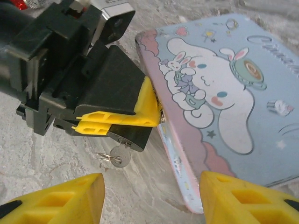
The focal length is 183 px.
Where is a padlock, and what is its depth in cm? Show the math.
Position in the image: (134, 136)
Edges: (111, 126), (147, 140)
Size in pixels = √((147 - 111)² + (140 - 126)²) = 39 px
Real size ≈ 3.1 cm
Distance = focal length × real size / size in pixels = 183 × 3.1 / 39 = 14.5 cm
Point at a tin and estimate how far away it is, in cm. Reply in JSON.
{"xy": [219, 107], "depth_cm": 13.5}
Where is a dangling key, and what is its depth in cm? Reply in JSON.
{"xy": [121, 155], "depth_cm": 13.8}
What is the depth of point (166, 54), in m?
0.17
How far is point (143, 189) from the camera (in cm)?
17.2
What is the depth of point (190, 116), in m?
0.13
